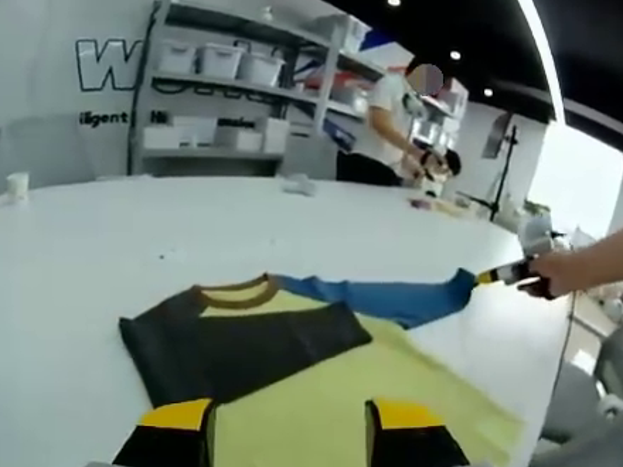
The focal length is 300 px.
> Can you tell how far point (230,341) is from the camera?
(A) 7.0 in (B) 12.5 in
B
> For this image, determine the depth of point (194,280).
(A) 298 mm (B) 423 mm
B
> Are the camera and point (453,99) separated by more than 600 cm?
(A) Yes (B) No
B
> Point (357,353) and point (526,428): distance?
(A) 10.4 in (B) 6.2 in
A
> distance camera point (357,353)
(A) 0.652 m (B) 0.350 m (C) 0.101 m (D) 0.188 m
B
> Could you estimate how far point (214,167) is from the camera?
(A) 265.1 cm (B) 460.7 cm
A
